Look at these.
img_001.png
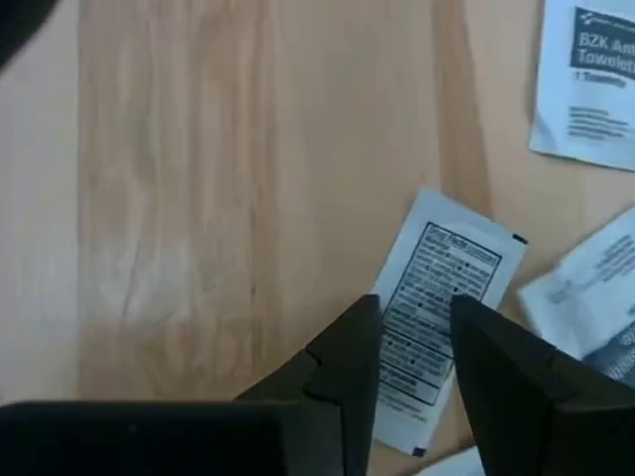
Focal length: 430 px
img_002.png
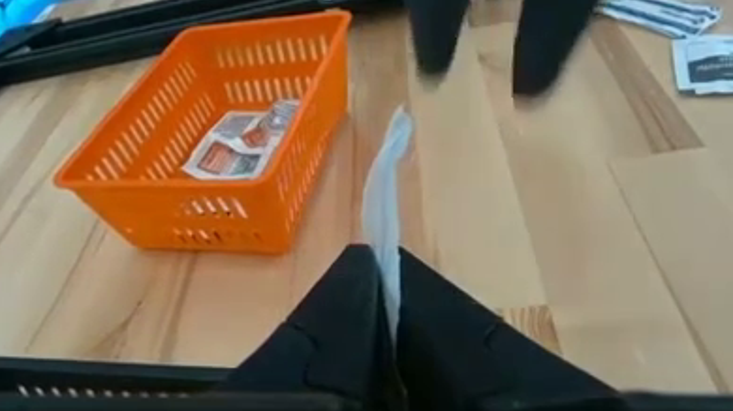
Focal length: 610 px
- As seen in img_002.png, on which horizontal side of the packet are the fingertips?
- right
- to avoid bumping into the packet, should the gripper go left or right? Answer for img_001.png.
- left
